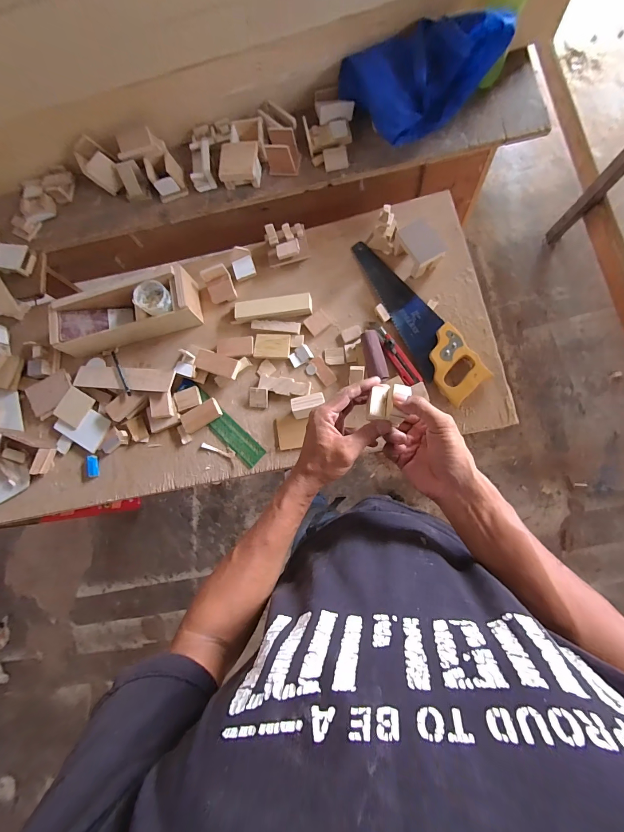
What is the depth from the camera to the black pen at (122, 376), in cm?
72.9
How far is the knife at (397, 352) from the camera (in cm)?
66.9
